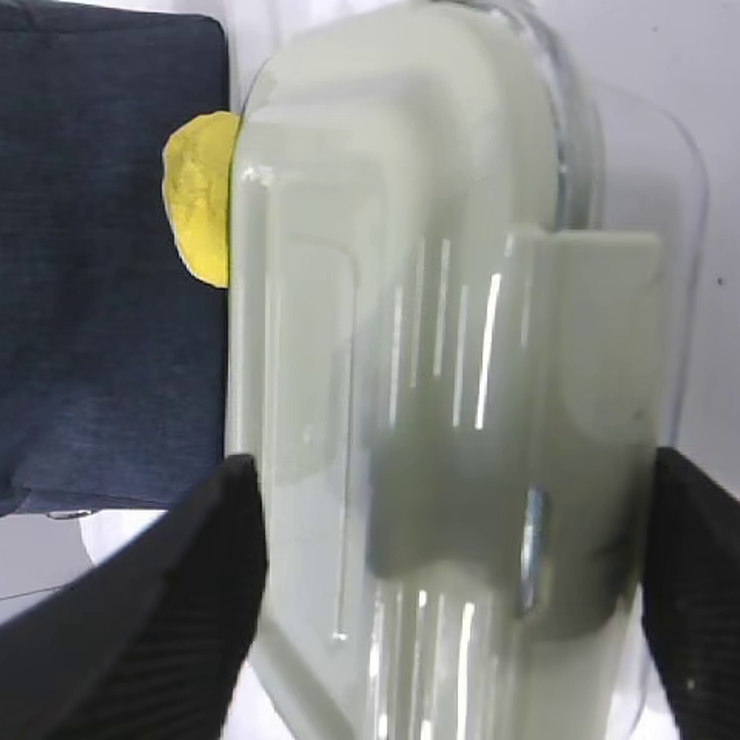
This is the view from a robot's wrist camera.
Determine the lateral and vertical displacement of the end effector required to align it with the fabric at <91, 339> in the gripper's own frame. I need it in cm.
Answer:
Move 13.9 cm left and 5.3 cm down.
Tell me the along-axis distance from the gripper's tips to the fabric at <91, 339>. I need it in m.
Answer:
Looks like 0.183 m.
